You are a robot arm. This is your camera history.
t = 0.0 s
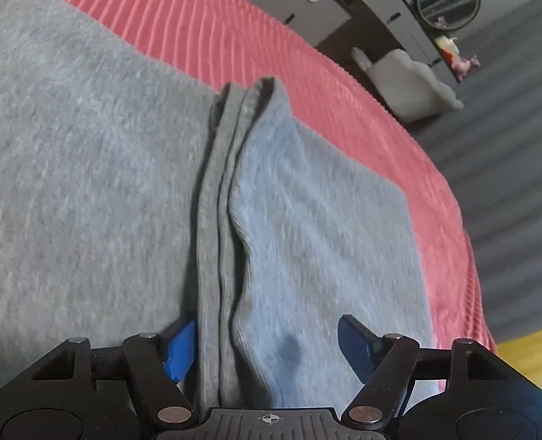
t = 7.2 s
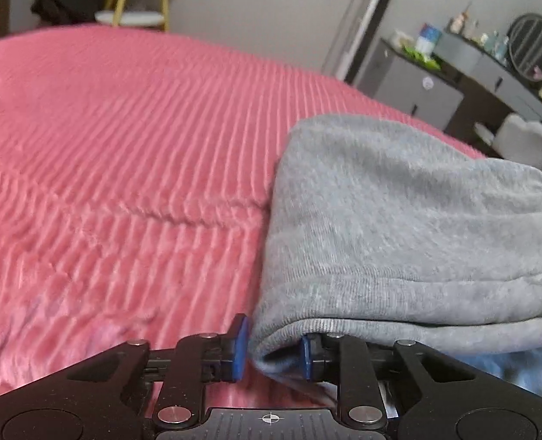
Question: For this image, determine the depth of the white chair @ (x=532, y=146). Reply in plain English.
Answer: It's 109.1 centimeters away.

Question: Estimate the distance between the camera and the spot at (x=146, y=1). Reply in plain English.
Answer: About 145.1 centimeters.

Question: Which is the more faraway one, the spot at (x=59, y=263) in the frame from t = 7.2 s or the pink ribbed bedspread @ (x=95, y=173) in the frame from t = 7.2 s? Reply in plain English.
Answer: That's the pink ribbed bedspread @ (x=95, y=173) in the frame from t = 7.2 s.

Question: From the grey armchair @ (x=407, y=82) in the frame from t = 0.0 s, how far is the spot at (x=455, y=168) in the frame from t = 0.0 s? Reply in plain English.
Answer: It comes to 48.8 centimeters.

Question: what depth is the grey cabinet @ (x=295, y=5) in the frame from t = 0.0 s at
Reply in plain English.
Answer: It's 113.4 centimeters away.

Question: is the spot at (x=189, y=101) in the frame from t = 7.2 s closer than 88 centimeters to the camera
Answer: yes

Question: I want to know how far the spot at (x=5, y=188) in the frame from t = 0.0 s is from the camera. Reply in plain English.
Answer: That's 9.5 centimeters.

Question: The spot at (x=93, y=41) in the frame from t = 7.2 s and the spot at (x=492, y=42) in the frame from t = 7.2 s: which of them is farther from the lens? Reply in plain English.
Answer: The spot at (x=492, y=42) in the frame from t = 7.2 s is more distant.

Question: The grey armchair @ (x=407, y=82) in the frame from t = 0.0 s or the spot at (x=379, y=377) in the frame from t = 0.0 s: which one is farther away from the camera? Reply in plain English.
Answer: The farther one is the grey armchair @ (x=407, y=82) in the frame from t = 0.0 s.

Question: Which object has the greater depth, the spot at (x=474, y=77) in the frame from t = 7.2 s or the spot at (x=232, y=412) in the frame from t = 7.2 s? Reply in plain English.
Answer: the spot at (x=474, y=77) in the frame from t = 7.2 s

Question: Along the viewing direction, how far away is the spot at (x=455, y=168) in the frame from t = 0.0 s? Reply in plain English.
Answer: Estimated at 140.6 centimeters.

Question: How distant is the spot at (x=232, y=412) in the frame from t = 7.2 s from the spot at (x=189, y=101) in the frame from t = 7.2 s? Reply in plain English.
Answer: My estimate is 36.1 centimeters.

